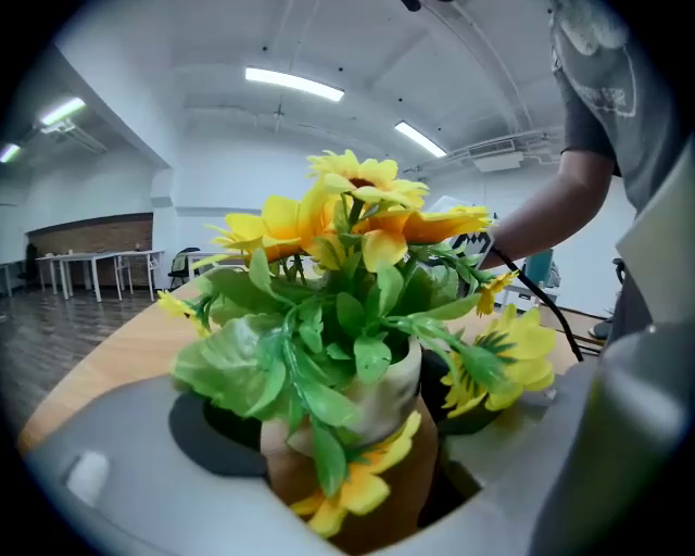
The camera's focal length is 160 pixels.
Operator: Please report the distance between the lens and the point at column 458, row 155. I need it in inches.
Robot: Approx. 106.3in.
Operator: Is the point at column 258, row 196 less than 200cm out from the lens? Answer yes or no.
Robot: No.
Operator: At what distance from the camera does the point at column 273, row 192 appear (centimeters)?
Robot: Approx. 265.1cm.
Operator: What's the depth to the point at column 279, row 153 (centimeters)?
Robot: Approx. 251.2cm.
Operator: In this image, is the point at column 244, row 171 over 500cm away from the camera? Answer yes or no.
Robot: No.
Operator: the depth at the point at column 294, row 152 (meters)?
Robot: Approx. 2.631m.
